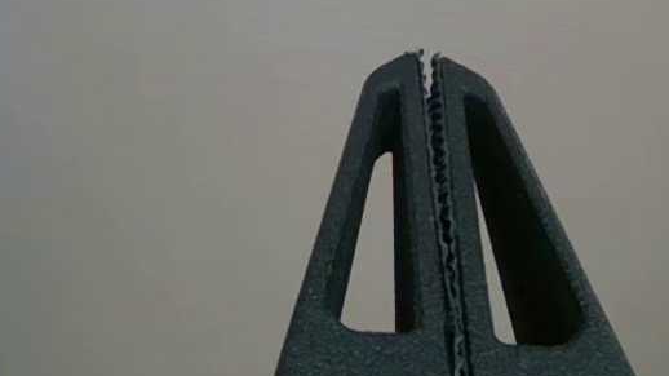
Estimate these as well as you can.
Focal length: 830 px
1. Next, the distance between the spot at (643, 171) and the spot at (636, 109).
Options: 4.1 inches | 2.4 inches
2.4 inches
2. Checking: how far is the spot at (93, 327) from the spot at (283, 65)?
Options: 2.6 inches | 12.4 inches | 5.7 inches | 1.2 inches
12.4 inches
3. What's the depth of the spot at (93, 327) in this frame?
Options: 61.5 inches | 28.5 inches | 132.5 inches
28.5 inches
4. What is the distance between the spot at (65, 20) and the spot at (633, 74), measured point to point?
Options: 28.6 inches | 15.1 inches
15.1 inches
